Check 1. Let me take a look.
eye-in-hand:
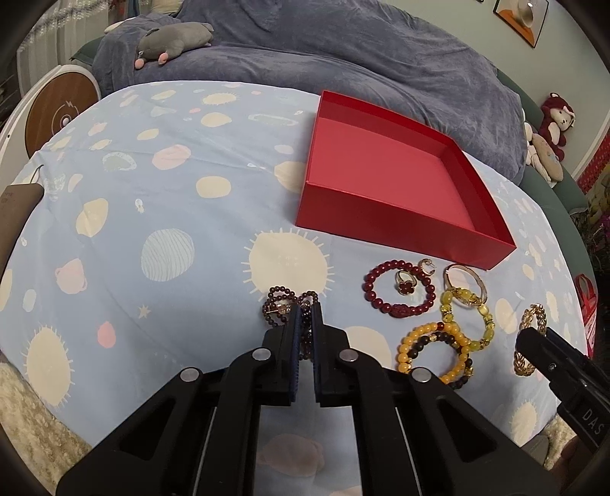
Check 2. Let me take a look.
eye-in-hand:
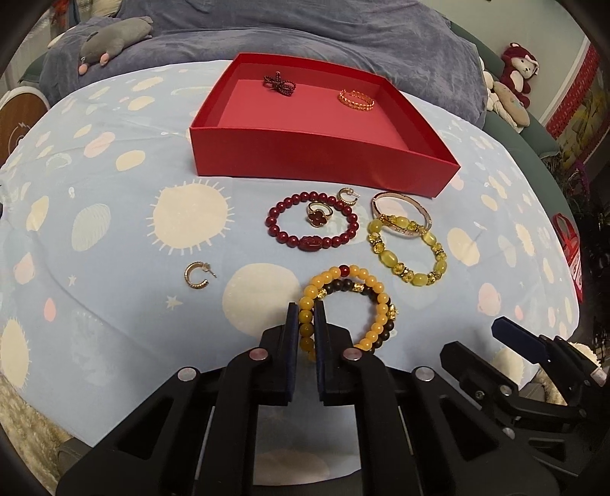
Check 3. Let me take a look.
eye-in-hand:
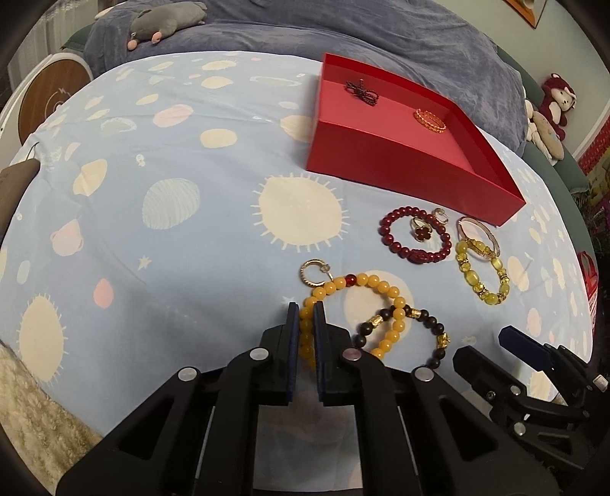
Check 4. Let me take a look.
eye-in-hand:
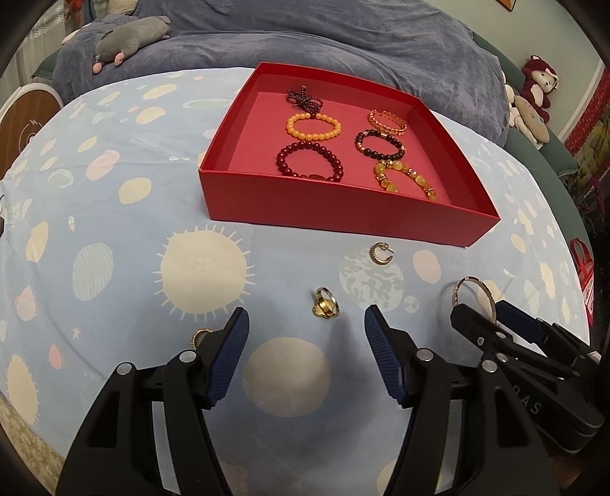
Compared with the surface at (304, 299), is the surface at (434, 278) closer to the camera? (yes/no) no
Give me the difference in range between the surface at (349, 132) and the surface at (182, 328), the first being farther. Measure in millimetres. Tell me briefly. Close to 132mm.
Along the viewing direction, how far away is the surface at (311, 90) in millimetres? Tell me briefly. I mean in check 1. 708mm.
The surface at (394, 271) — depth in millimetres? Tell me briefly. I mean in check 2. About 168mm.
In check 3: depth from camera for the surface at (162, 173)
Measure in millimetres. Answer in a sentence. The depth is 155mm.
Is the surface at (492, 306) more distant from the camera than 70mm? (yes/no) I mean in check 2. yes
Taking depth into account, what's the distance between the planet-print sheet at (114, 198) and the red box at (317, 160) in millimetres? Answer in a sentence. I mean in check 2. The distance is about 176mm.
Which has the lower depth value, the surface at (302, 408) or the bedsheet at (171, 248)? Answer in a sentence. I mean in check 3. The closer one is the surface at (302, 408).
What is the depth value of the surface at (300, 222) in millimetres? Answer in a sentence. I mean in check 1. That's 192mm.
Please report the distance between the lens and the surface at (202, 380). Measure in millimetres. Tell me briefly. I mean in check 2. Approximately 68mm.
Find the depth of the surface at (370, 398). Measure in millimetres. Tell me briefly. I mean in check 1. Maybe 53mm.
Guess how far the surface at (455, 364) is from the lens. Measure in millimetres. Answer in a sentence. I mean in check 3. It's about 105mm away.
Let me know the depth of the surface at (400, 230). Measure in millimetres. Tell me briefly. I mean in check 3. Close to 173mm.
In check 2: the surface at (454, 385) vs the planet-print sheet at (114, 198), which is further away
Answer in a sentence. The planet-print sheet at (114, 198), it's more distant.
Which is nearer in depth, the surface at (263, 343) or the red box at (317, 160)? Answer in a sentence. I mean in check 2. The surface at (263, 343) is closer to the camera.
